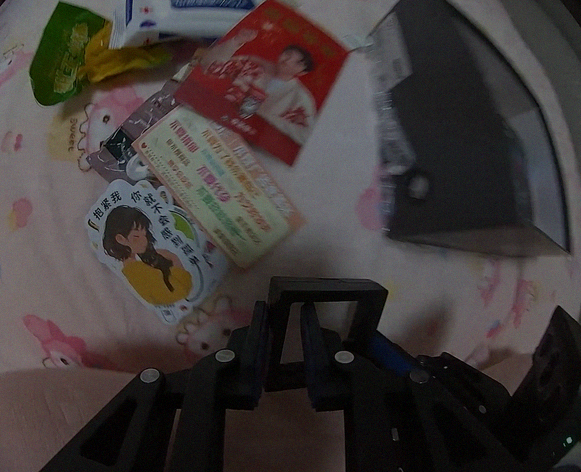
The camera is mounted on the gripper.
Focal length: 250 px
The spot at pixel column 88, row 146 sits 0.13 m from the camera.
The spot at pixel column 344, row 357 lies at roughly 0.08 m from the camera.
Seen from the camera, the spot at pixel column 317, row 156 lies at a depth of 0.17 m.
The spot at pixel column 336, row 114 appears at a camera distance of 0.18 m.
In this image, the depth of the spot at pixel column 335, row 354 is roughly 0.08 m.
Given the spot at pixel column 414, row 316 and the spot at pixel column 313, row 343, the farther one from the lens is the spot at pixel column 414, row 316.
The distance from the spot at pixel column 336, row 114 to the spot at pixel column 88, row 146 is 0.19 m.
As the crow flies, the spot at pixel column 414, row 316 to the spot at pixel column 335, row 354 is 0.16 m.
